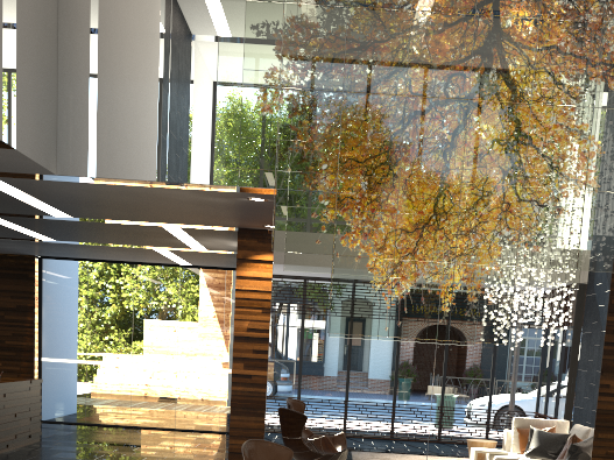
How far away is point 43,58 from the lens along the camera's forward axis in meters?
8.48

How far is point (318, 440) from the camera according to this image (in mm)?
8480

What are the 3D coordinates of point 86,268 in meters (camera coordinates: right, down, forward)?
(-3.76, 0.66, 17.88)

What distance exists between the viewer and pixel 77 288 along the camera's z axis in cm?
1786

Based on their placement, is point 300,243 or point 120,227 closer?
point 300,243

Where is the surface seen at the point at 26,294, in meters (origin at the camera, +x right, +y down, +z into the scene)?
(-4.74, 1.06, 17.53)

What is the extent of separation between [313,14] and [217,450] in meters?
8.18

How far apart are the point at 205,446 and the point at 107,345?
11.7 ft

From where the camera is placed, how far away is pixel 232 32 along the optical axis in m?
7.92

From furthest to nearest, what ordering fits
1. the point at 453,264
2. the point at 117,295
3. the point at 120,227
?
the point at 117,295 > the point at 120,227 > the point at 453,264

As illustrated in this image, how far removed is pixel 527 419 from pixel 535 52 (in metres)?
2.82

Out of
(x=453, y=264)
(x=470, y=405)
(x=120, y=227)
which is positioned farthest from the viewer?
(x=120, y=227)

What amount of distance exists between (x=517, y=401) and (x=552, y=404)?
0.30 meters

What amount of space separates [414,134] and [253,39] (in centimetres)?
132

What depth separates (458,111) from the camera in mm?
7817

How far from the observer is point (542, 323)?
28.0ft

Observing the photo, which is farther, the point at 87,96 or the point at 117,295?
the point at 117,295

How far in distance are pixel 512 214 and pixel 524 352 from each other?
138cm

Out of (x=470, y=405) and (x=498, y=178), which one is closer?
(x=498, y=178)

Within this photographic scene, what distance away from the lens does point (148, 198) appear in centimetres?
979

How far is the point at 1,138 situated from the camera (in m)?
7.41

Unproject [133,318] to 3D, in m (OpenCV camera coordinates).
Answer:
(-3.00, 1.48, 17.77)

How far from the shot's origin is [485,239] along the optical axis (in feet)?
25.3
